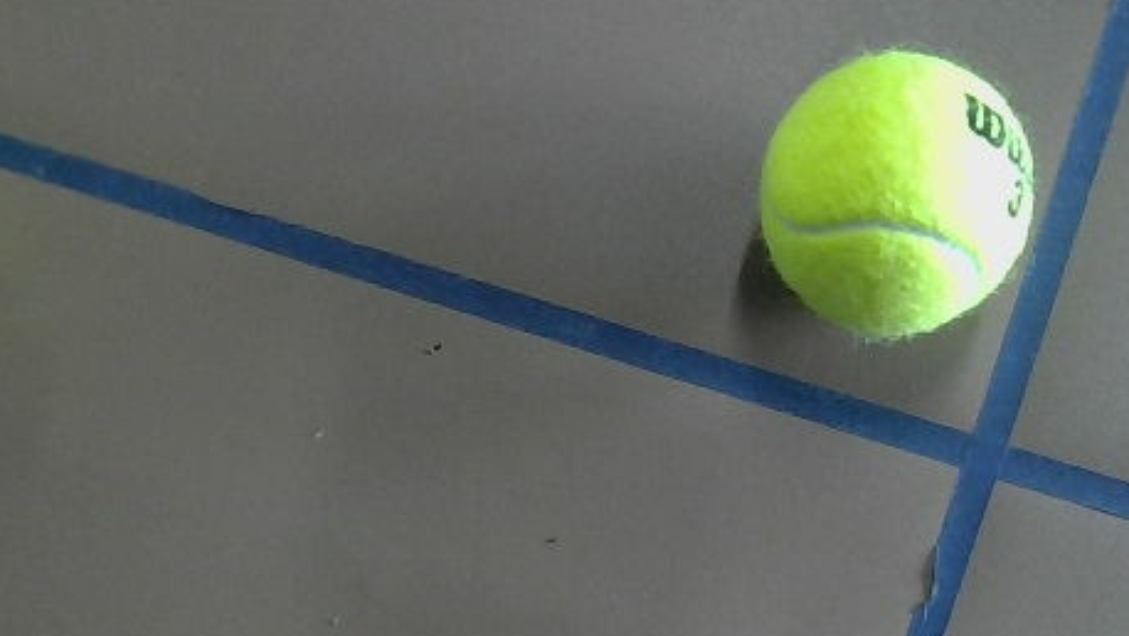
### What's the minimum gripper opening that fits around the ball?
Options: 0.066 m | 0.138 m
0.066 m

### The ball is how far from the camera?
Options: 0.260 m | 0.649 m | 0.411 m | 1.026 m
0.260 m

